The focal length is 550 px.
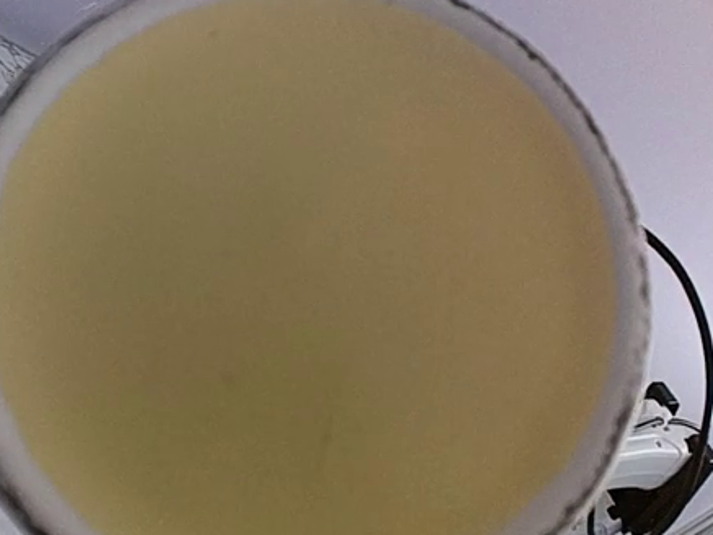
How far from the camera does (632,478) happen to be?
357 millimetres

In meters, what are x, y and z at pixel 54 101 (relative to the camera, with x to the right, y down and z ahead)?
(-0.043, -0.025, 0.069)

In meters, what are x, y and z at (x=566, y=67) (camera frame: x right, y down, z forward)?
(0.285, -0.276, 0.683)

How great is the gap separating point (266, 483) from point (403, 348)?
2.2cm

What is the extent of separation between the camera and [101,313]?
0.06 metres

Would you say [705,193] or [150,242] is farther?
[705,193]

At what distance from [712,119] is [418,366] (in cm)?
82.1

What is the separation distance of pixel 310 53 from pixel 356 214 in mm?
25

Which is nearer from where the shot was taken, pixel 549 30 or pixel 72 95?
pixel 72 95

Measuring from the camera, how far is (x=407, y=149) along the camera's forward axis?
0.230 ft

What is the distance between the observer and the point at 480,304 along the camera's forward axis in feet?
0.22

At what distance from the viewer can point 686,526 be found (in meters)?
0.66

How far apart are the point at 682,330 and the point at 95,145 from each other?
2.527ft

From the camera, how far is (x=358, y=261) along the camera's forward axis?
66mm

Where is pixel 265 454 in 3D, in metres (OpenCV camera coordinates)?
(-0.010, 0.021, 0.060)

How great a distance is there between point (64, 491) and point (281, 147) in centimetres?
5.1

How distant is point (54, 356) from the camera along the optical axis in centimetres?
6.0

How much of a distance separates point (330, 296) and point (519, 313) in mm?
24

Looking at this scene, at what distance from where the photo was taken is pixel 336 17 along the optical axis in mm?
75

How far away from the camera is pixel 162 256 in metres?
0.06
